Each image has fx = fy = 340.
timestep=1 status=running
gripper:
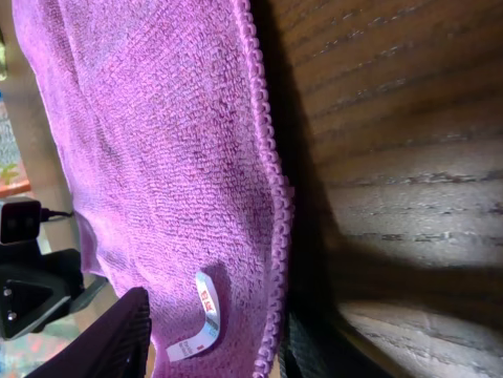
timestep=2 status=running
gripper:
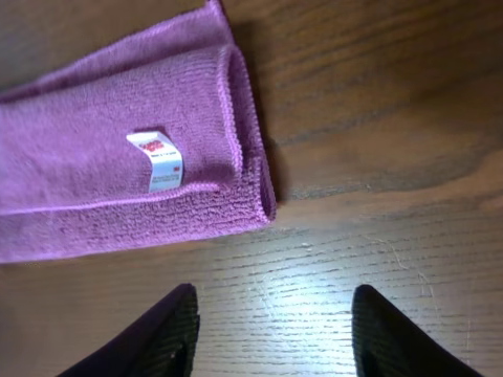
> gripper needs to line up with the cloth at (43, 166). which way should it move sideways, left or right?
left
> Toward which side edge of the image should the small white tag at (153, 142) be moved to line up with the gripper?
right
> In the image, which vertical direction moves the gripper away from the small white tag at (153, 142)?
down
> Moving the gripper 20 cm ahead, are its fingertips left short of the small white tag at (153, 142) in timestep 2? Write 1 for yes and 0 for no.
0
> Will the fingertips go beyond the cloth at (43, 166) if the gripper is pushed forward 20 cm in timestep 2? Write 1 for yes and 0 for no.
1
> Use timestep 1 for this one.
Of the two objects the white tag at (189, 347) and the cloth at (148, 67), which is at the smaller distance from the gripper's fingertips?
white tag
